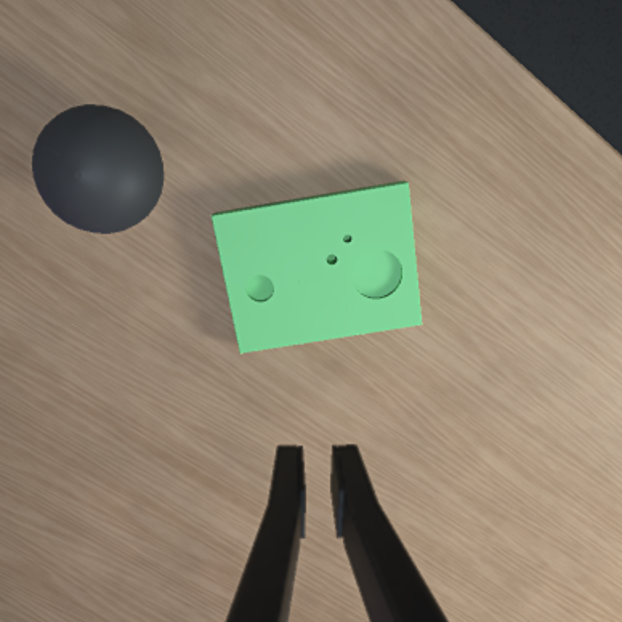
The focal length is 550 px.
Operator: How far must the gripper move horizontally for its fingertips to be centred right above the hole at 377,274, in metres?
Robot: 0.048 metres
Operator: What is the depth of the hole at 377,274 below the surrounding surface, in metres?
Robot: 0.004 metres
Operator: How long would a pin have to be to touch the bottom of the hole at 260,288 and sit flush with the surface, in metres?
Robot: 0.005 metres
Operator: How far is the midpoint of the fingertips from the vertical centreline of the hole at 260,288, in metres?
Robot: 0.024 metres
